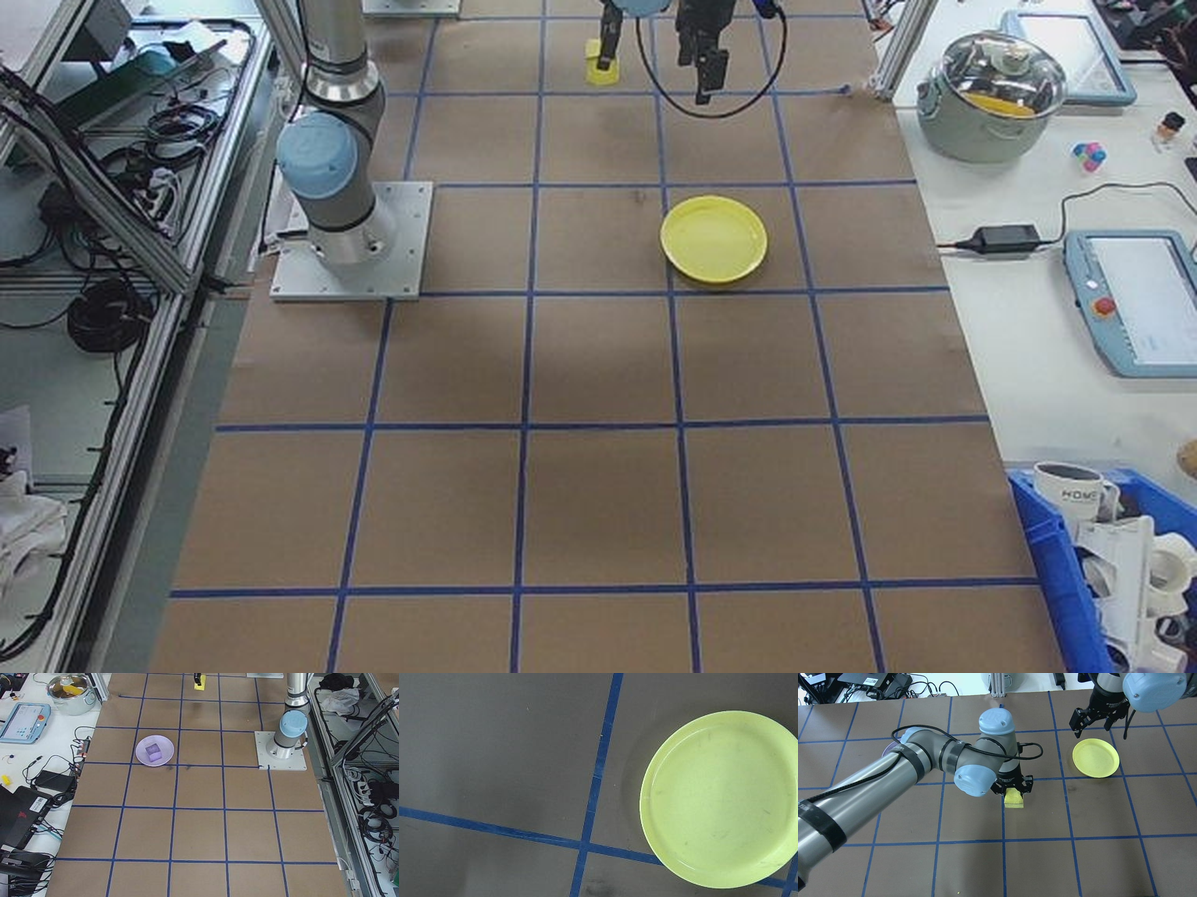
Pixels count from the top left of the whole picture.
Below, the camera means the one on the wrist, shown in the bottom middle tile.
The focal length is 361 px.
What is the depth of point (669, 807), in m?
0.39
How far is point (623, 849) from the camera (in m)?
0.40
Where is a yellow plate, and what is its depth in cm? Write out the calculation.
Position in the image: (729, 798)
Edge pixels: (675, 731), (781, 867)
Apparent span = sqrt((781 - 675)^2 + (867 - 731)^2) = 172 px
Physical span: about 18.6 cm
Depth = focal length * physical span / apparent span = 361 * 18.6 / 172 = 39.0 cm
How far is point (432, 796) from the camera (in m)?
0.38
